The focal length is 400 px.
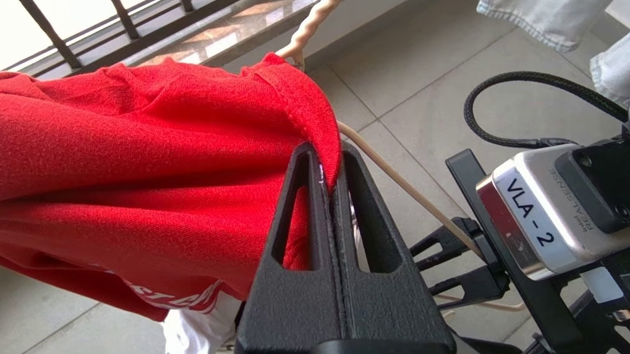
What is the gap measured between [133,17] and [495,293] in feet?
2.82

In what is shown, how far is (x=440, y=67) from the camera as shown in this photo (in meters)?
1.25

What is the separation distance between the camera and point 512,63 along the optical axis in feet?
4.14

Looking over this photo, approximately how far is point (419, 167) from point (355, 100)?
27.4cm

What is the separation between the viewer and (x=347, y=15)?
1.11 meters

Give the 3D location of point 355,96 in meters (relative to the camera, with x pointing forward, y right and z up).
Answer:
(1.212, 0.118, 0.243)

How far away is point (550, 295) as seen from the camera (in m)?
0.24

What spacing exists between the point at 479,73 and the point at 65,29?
1.11 metres

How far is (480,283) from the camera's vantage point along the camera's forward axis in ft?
0.89

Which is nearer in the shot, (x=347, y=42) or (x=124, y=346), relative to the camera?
(x=124, y=346)

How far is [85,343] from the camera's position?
890mm

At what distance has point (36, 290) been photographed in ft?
3.05

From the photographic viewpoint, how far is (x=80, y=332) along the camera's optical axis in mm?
897

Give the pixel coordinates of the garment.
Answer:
(96, 151)

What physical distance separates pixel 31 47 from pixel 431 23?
112.9 cm

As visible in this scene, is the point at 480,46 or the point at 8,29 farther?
the point at 480,46

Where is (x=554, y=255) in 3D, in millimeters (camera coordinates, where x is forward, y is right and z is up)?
(164, 93, -31)

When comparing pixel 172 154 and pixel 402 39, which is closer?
pixel 172 154
